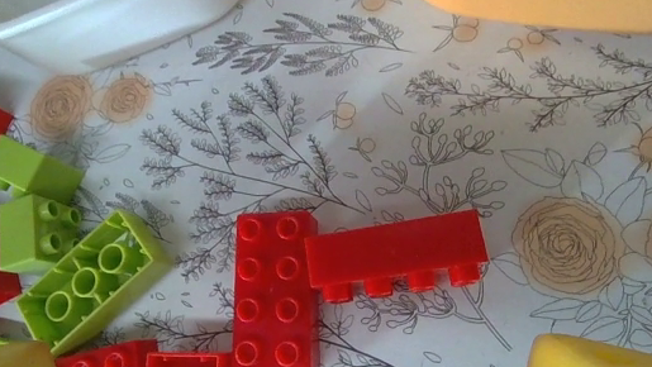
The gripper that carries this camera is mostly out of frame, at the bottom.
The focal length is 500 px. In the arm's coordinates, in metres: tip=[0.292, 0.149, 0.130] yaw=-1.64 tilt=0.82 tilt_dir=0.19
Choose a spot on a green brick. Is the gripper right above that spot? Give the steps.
Green brick: pixel (118, 263)
Going straight down, the gripper lands at: (365, 357)
Offset right in the picture ≈ -0.107 m
Offset up in the picture ≈ 0.041 m
Picture right, in the arm's axes = (cos(yaw), sin(yaw)) = (cos(-1.64), sin(-1.64)) = (-0.069, -0.998)
Picture up, in the arm's axes = (-sin(yaw), cos(yaw)) = (0.998, -0.069)
Move = offset right × picture right + offset up × picture up = -0.107 × (-0.069, -0.998) + 0.041 × (0.998, -0.069) = (0.048, 0.104) m
Goal = tip + move = (0.292, 0.149) + (0.048, 0.104) = (0.340, 0.253) m
Length of the move = √(0.048² + 0.104²) = 0.115 m
Lined up (within 0.02 m)? 0.115 ≥ 0.02, so no
